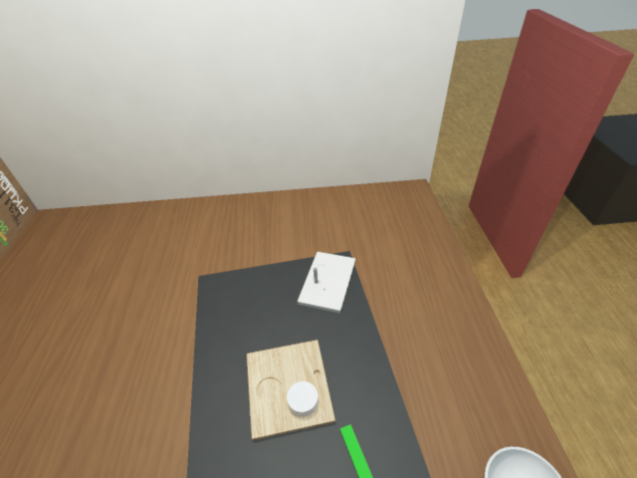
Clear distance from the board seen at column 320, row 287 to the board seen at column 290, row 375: 8 centimeters
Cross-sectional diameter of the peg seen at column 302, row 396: 5 centimeters
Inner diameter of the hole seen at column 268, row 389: 4 centimeters
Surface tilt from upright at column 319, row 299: 90 degrees
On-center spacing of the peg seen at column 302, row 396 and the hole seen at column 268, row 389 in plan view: 6 centimeters
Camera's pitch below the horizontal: 43 degrees
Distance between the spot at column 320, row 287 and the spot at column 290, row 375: 20 centimeters
